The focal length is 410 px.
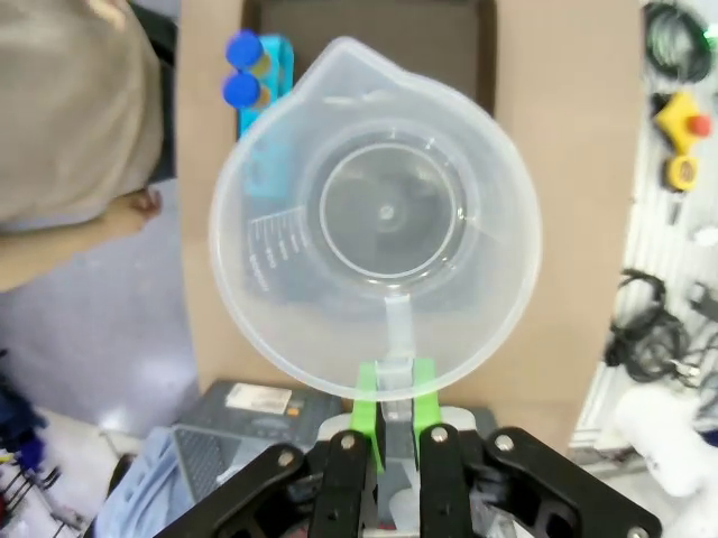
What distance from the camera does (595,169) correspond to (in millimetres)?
444

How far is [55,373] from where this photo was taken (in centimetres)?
179.7

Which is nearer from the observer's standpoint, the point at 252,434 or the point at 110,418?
the point at 252,434

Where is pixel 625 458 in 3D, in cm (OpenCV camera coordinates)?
(135.9, 95.5, 165.7)

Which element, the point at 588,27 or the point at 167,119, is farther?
the point at 167,119

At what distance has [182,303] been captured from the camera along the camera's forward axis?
1.57m

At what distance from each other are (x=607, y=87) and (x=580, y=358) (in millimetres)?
374

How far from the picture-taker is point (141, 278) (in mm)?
1545

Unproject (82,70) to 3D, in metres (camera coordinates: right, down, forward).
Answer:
(-0.321, -0.234, 0.344)

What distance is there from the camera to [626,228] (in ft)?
1.52

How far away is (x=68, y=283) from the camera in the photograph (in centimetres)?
158.8

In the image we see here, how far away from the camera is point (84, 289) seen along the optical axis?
1592 mm

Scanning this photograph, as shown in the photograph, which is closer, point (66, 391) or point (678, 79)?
point (678, 79)

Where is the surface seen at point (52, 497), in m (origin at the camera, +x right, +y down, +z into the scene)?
(-2.622, 1.870, 2.320)

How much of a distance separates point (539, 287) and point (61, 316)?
2.11m

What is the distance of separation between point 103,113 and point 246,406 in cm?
42.5

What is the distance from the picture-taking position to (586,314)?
1.661 ft

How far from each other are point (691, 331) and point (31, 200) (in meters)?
1.09

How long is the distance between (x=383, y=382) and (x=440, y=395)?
46.7 centimetres

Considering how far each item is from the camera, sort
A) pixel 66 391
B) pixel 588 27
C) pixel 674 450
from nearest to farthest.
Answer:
pixel 588 27
pixel 674 450
pixel 66 391

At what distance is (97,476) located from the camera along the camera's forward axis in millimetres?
2063

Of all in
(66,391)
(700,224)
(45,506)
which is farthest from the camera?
(45,506)

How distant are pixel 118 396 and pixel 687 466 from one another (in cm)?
225.5
